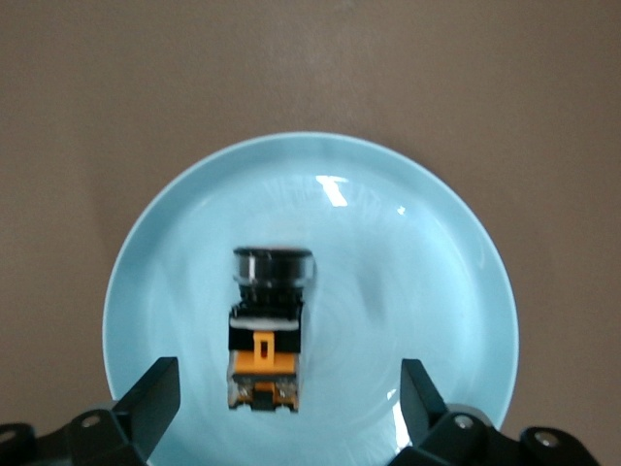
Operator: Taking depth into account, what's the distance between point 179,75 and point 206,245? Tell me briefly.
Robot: The distance is about 0.085m.
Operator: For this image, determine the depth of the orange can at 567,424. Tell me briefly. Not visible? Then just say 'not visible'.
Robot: not visible
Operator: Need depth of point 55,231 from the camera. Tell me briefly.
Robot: Roughly 0.191m.
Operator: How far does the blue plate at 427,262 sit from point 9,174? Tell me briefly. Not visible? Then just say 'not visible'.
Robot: It comes to 0.215m.
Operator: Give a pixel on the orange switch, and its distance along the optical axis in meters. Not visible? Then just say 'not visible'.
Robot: 267,335, 0.151m
